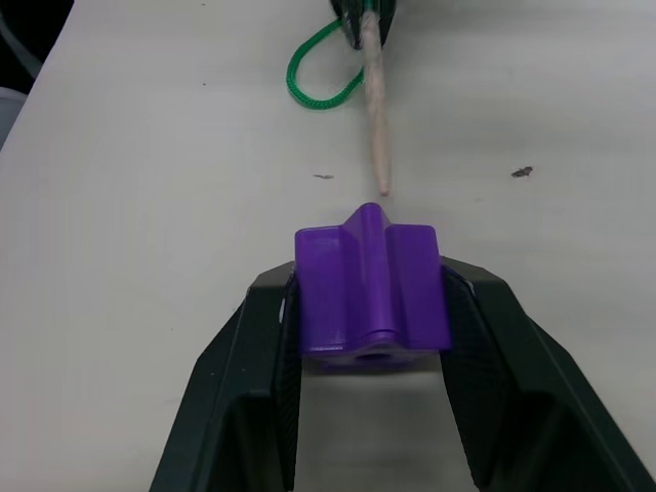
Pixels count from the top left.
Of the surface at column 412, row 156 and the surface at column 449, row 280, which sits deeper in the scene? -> The surface at column 412, row 156
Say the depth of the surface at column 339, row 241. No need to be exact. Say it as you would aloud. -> Eighty-seven millimetres
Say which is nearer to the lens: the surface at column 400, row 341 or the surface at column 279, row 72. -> The surface at column 400, row 341
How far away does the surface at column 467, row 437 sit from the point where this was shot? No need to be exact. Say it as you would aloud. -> Seventy-two millimetres
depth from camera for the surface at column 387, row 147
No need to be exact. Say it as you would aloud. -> One hundred nineteen millimetres
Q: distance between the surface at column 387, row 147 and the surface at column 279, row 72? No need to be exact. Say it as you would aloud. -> Fifty-two millimetres
